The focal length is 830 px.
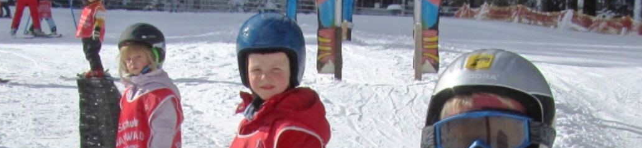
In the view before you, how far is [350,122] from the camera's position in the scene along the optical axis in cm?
805

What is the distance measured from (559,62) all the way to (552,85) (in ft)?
9.29

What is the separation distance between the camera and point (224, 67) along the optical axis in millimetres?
11648

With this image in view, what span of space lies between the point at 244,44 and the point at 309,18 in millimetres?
21209

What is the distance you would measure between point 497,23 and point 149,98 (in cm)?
2168

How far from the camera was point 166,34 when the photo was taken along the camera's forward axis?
17.4 metres

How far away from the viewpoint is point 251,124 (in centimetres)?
260

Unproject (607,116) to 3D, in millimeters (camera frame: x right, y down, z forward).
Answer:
(2820, 423, 8686)

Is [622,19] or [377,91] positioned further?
[622,19]

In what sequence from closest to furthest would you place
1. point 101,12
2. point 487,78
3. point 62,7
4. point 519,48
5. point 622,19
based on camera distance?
point 487,78
point 101,12
point 519,48
point 622,19
point 62,7

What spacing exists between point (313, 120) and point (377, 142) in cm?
471

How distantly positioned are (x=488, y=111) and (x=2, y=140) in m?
5.69

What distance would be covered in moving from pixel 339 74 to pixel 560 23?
1615cm

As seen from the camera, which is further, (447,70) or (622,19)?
(622,19)

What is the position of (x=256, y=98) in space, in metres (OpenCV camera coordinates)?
(-0.21, 0.08, 2.73)

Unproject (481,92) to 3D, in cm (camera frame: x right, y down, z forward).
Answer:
(33, 4, 181)

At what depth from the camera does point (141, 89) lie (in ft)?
12.0

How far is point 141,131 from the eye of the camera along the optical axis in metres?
3.59

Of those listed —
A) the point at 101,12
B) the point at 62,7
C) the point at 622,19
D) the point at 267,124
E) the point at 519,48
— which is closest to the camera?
the point at 267,124

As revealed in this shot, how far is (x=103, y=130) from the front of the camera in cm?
742

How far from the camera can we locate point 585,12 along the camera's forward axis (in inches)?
1659

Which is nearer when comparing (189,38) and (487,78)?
(487,78)

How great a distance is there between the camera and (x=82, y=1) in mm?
33918
